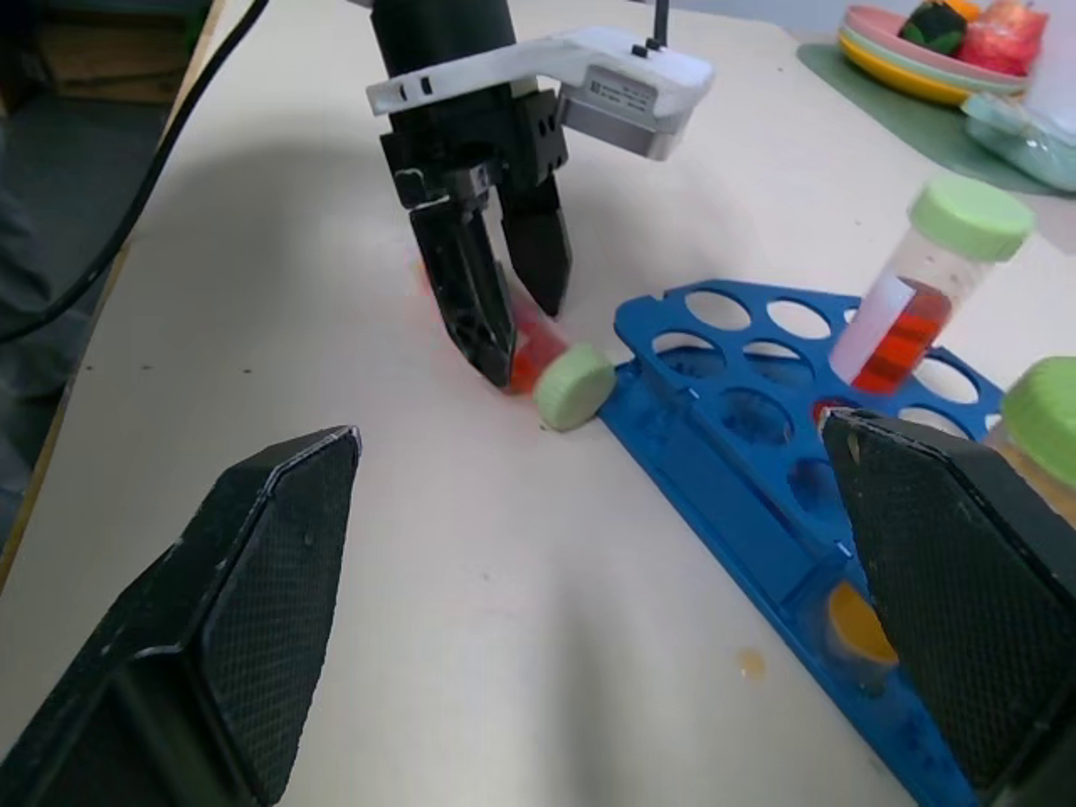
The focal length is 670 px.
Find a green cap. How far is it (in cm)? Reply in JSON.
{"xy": [981, 222], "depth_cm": 20.2}
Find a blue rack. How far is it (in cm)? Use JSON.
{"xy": [715, 419], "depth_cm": 22.2}
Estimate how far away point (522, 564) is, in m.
0.222
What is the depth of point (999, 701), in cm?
6.4
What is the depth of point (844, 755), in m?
0.195
